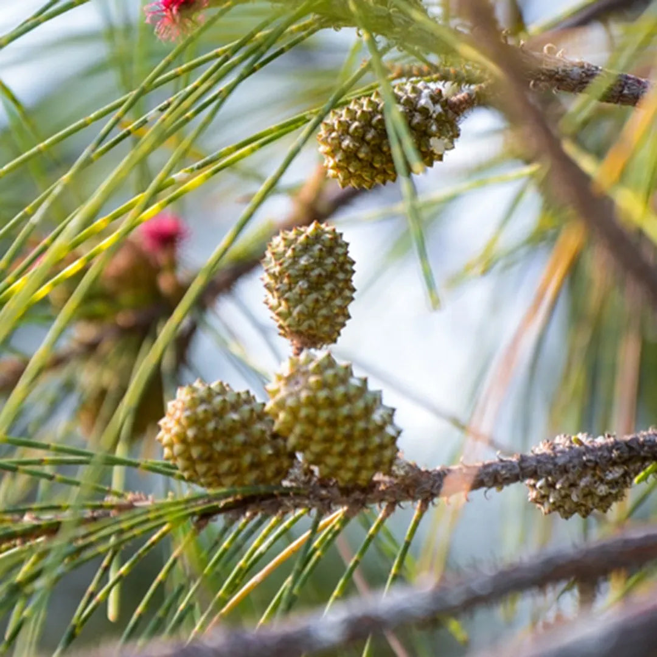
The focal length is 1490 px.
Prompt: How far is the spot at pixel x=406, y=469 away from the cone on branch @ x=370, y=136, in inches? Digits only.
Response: 1.7

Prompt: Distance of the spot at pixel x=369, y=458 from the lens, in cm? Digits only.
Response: 17.1

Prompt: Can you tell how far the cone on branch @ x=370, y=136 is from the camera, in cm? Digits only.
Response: 18.9

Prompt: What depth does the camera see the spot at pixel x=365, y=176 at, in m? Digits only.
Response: 0.193

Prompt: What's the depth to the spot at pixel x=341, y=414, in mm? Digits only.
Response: 172

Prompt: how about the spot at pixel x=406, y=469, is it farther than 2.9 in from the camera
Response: Yep

